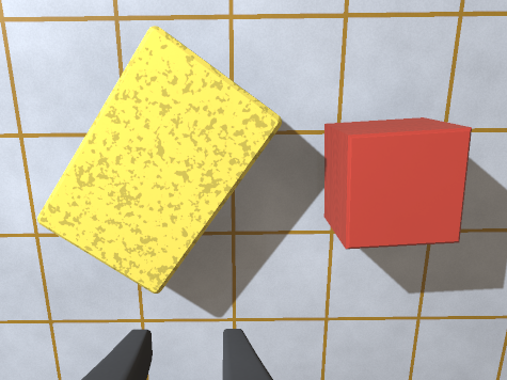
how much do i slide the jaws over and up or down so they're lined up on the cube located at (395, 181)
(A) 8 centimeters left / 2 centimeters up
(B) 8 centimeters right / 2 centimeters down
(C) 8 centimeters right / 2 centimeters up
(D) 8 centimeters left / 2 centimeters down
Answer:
C
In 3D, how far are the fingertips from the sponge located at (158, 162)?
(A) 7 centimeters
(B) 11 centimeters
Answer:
B
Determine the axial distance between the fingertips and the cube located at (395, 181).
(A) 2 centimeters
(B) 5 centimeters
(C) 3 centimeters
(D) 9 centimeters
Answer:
D
